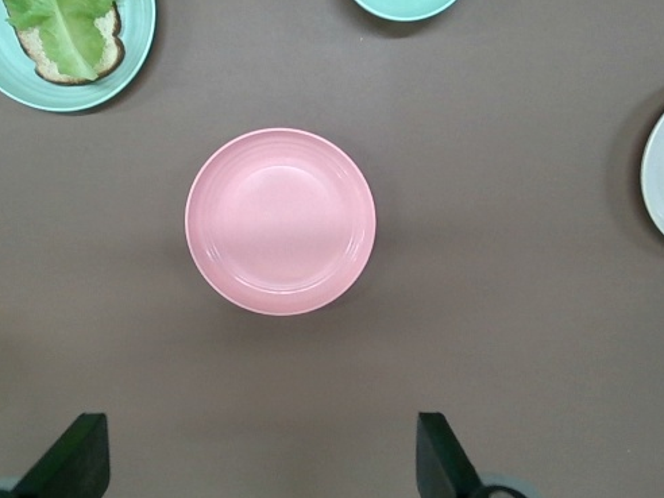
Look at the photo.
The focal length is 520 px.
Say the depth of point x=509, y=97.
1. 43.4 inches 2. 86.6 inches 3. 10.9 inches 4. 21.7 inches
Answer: 4
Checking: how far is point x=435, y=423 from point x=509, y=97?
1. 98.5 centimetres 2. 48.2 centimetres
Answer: 2
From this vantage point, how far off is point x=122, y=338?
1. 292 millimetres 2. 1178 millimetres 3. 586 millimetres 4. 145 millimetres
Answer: 3
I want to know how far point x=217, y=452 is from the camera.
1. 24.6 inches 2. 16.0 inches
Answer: 1
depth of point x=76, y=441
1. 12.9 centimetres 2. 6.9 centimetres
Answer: 1
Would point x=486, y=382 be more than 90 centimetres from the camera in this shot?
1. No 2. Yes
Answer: 1
